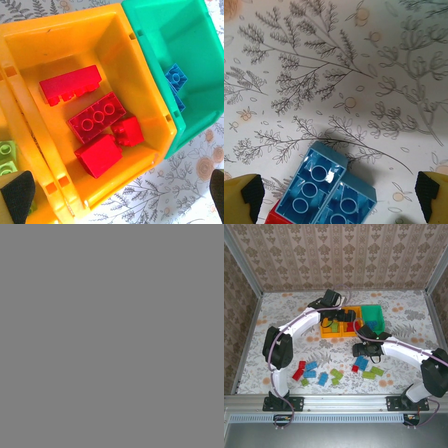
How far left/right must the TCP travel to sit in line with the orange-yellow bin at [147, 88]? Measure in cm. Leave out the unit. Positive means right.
2.7
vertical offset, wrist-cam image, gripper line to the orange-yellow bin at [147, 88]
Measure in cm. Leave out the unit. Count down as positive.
-1.4
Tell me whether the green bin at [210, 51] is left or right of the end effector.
right
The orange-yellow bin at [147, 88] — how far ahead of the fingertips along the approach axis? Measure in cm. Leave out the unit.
10.4
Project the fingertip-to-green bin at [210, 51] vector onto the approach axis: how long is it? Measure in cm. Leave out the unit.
17.8
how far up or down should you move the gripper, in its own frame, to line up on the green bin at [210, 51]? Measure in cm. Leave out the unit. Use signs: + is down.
-4.0
